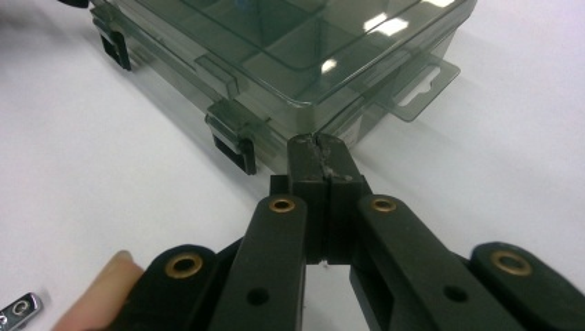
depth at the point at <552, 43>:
19.1 cm
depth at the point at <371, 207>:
7.2 cm
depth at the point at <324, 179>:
7.9 cm
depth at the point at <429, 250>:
5.8 cm
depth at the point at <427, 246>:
6.0 cm
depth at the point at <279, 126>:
10.5 cm
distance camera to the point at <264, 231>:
6.4 cm
